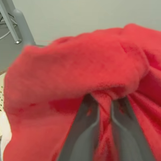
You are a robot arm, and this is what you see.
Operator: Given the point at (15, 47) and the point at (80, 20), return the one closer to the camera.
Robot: The point at (80, 20)
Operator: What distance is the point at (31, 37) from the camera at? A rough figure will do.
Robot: Roughly 87cm
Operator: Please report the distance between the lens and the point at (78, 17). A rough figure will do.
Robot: Roughly 70cm
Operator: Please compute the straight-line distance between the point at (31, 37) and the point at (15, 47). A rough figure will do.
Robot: Roughly 19cm
